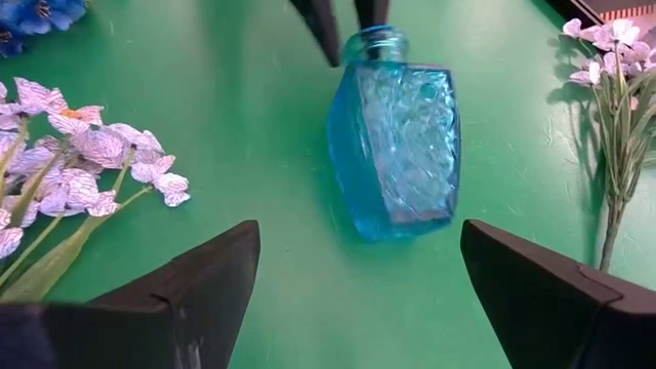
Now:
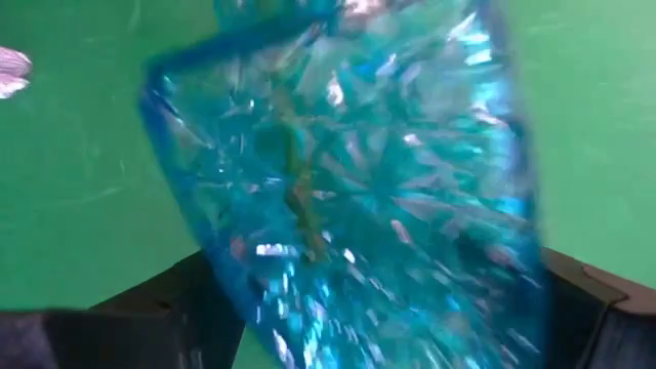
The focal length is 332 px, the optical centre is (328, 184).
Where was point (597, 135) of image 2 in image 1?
[516, 199]
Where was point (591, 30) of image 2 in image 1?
[496, 145]
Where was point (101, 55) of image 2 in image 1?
[233, 176]
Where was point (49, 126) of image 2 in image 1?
[208, 222]
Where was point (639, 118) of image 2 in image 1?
[532, 188]
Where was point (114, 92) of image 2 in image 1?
[246, 198]
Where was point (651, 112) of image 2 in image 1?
[536, 185]
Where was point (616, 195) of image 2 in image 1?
[534, 229]
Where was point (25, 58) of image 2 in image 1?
[186, 181]
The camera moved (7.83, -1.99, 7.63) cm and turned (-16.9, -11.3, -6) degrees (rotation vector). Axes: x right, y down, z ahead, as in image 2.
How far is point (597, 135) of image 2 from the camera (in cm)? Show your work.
Match in image 1: (516, 199)
Lens distortion: small
With the camera's turn undone = (516, 199) rotated by (16.9, 11.3, 6) degrees = (623, 121)
Disparity in x = 623 - 597 = 26 px
Pixels from centre = 623 - 328 = 295 px
Depth = (focal length · move right - pixels from centre · move ahead) / disparity = (332 · 7.83 - 295 · 7.63) / 26 = (2599.56 - 2250.85) / 26 = 348.71 / 26 = 13.4 cm
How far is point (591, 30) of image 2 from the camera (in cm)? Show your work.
Match in image 1: (496, 145)
Lens distortion: small
With the camera's turn undone = (496, 145) rotated by (16.9, 11.3, 6) degrees = (618, 52)
Disparity in x = 618 - 591 = 27 px
Pixels from centre = 618 - 328 = 290 px
Depth = (focal length · move right - pixels from centre · move ahead) / disparity = (332 · 7.83 - 290 · 7.63) / 27 = (2599.56 - 2212.7) / 27 = 386.86 / 27 = 14.3 cm
